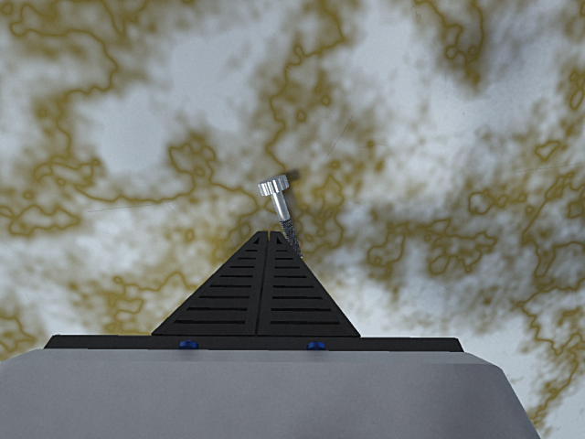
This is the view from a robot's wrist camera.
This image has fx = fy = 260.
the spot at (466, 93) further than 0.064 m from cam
Yep.
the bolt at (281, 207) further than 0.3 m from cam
Nope.
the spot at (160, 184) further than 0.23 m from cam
Nope.
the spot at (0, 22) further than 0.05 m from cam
Yep.
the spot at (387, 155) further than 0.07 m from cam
Yep.
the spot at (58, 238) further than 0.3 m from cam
Nope.
